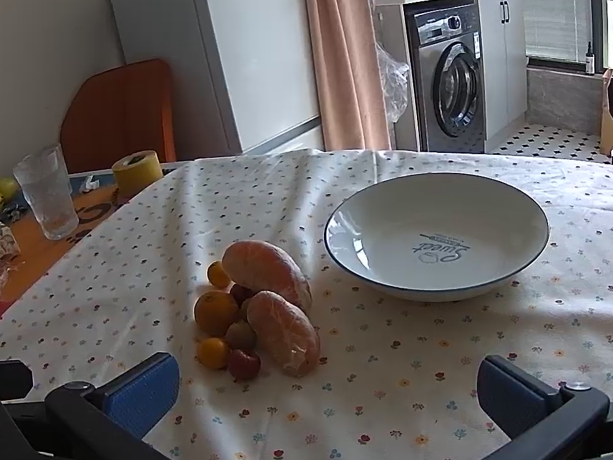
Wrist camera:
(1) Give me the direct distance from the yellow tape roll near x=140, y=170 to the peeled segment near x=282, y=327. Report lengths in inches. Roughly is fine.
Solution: around 19 inches
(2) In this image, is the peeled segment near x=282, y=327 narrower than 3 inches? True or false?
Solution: true
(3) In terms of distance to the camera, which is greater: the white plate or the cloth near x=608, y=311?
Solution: the white plate
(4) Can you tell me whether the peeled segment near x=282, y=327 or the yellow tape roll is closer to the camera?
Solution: the peeled segment
